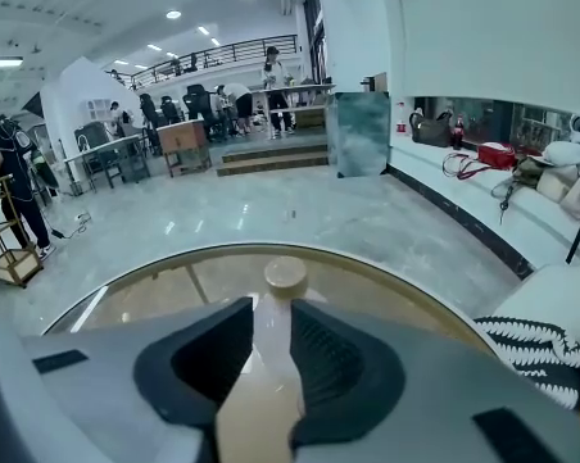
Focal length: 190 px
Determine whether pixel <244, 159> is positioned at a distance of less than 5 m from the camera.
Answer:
Yes
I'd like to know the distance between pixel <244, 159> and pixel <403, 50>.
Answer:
2.19 m
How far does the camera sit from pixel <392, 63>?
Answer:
1.24 m
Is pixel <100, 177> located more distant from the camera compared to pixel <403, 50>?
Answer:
Yes
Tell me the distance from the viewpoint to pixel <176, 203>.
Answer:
1.69 m
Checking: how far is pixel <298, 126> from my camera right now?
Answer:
3.47 m
